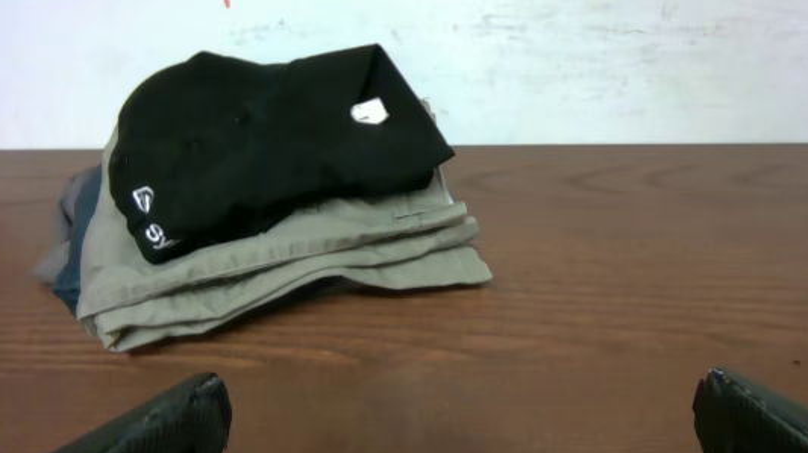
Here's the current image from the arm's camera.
> Can u tell how long the black garment at x=243, y=143 is
Answer in inches.
9.0 inches
> Estimate the distance that separates the khaki garment at x=388, y=243 and the black garment at x=243, y=143. Answer in inches.
4.8 inches
> Quick one: depth of the khaki garment at x=388, y=243? Answer in inches.
14.1 inches
> please estimate depth for the black garment at x=243, y=143
Answer in inches.
13.2 inches
